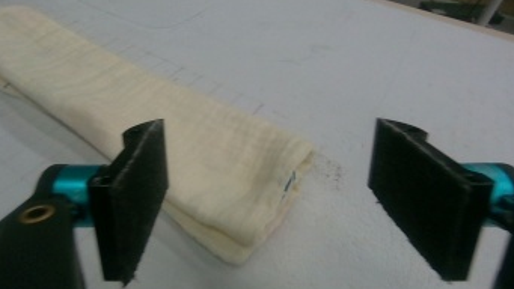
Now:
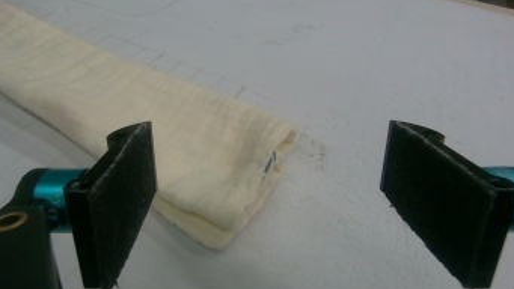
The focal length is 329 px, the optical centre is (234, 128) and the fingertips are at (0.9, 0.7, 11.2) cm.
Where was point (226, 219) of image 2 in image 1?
[247, 235]
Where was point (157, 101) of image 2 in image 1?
[179, 115]
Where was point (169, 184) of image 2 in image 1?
[191, 198]
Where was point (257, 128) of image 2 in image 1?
[276, 147]
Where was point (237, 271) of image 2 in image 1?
[253, 287]
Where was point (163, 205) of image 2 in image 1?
[184, 218]
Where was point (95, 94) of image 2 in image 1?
[120, 104]
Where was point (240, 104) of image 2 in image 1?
[260, 122]
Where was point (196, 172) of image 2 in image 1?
[217, 187]
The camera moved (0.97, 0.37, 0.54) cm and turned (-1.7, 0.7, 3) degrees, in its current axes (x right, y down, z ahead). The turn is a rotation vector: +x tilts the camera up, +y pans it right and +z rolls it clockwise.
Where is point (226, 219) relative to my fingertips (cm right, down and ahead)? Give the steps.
Match in image 1: (247, 235)
Lens distortion: small
Without the rotation = (247, 235) rotated by (1.7, -0.7, -3) degrees = (248, 224)
Shift in x = 248 − 226 = 22 px
Pixels from centre = 248 − 234 = 14 px
Depth = (focal length × move right − pixels from centre × move ahead) ÷ shift = (329 × 0.97 − 14 × 0.54) ÷ 22 = (319.13 − 7.56) ÷ 22 = 311.57 ÷ 22 = 14.2 cm
Right of the camera = (x − centre x) × depth ÷ focal length = (226 − 234) × 14.2 ÷ 329 = -0.3 cm
Down from the camera = (y − centre y) × depth ÷ focal length = (219 − 128) × 14.2 ÷ 329 = 3.9 cm
From the fingertips = (right, down, depth) − fingertips = (-0.3, 3.9, 14.2) − (0.9, 0.7, 11.2) = (-1.2, 3.2, 3.0) cm
Is that point where the fingertips would close? no
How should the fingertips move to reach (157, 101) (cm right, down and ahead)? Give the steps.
Match in image 1: (179, 115)
Lens distortion: small
Without the rotation = (179, 115) rotated by (1.7, -0.7, -3) degrees = (174, 108)
Shift in x = 174 − 157 = 17 px
Pixels from centre = 174 − 234 = -60 px
Depth = (focal length × move right − pixels from centre × move ahead) ÷ shift = (329 × 0.97 − (-60) × 0.54) ÷ 17 = (319.13 − (-32.4)) ÷ 17 = 351.53 ÷ 17 = 20.7 cm
Right of the camera = (x − centre x) × depth ÷ focal length = (157 − 234) × 20.7 ÷ 329 = -4.8 cm
Down from the camera = (y − centre y) × depth ÷ focal length = (101 − 128) × 20.7 ÷ 329 = -1.7 cm
From the fingertips = (right, down, depth) − fingertips = (-4.8, -1.7, 20.7) − (0.9, 0.7, 11.2) = (-5.7, -2.4, 9.5) cm
Is that point where the fingertips would close? no
